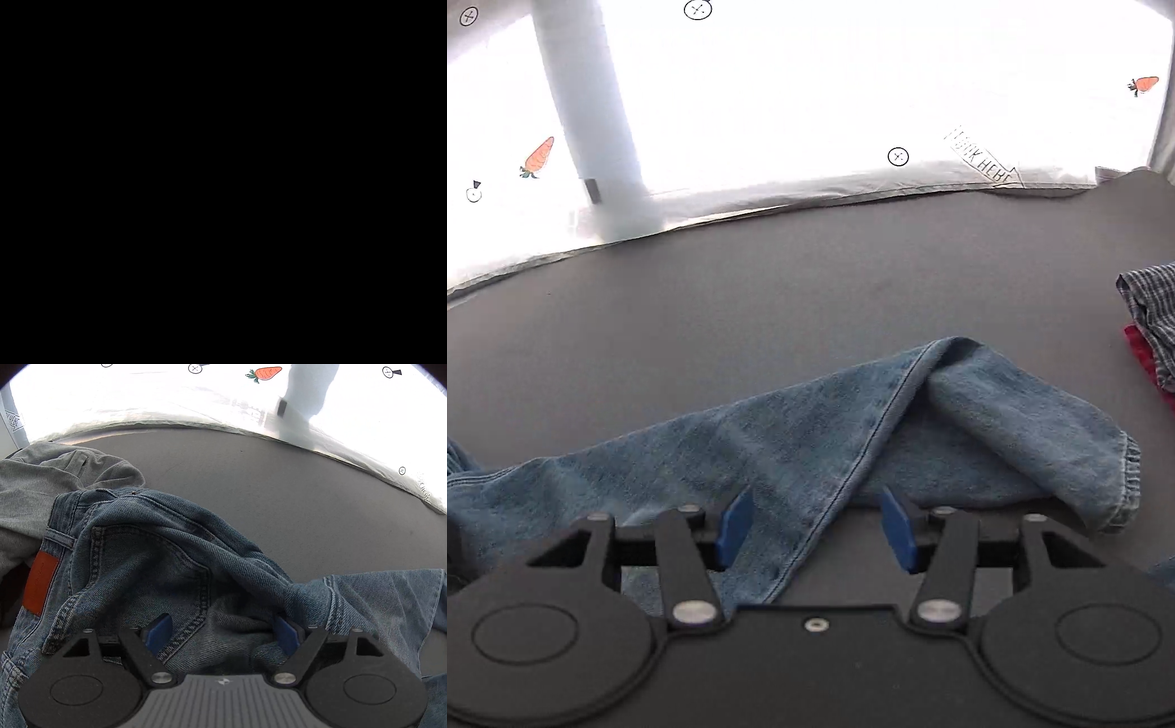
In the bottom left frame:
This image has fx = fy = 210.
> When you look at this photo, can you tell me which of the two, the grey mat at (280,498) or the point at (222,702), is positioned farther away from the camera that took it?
the grey mat at (280,498)
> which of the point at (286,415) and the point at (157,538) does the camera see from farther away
the point at (286,415)
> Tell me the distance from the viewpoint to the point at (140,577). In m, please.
0.155 m
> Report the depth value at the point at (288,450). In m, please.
0.383 m
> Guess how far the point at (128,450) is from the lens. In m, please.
0.337 m
